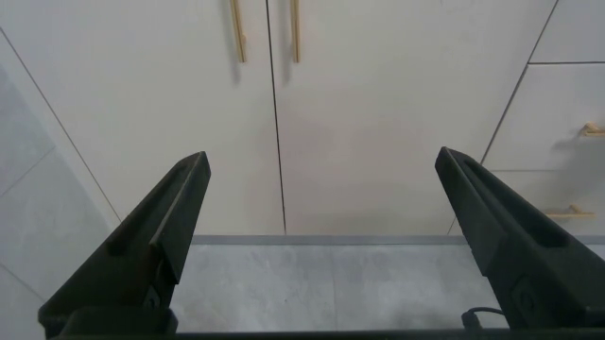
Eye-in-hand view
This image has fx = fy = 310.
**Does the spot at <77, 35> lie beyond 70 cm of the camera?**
no

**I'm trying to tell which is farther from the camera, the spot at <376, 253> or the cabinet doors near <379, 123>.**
the spot at <376, 253>

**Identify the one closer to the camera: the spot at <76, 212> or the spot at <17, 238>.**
the spot at <17, 238>

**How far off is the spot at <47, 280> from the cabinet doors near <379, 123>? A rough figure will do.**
around 67 cm

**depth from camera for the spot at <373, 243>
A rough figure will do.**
around 83 cm

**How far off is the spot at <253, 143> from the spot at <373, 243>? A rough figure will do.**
around 46 cm

